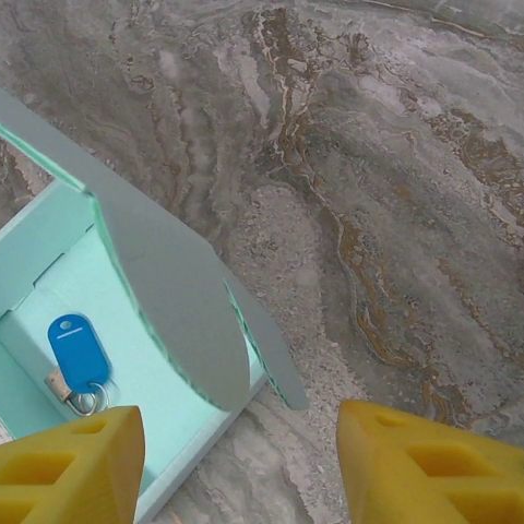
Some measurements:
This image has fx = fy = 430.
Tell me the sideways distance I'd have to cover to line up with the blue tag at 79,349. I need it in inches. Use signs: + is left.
3.4

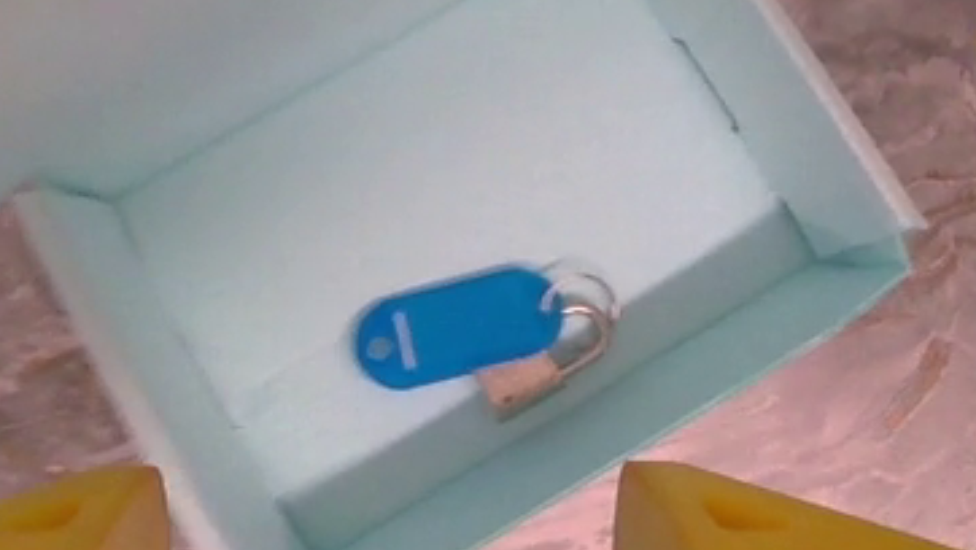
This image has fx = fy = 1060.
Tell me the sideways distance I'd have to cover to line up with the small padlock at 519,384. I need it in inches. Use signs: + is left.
-1.2

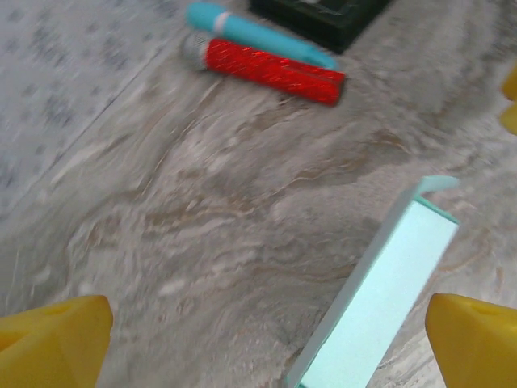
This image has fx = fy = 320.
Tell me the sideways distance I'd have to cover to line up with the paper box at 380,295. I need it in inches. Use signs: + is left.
-2.9

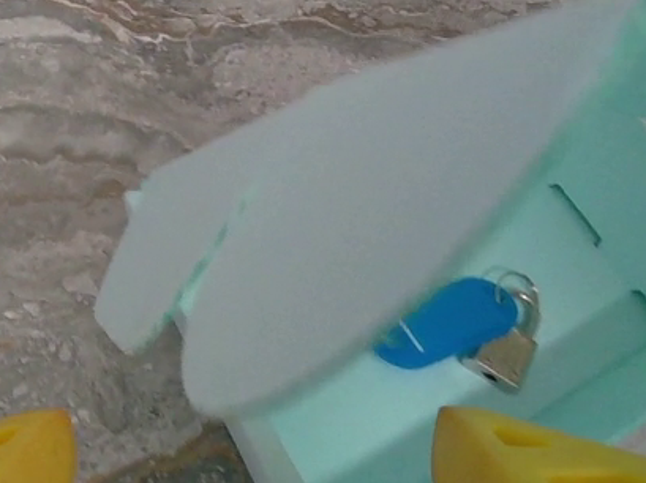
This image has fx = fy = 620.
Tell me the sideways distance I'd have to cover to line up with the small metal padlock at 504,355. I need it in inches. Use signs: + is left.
-3.0

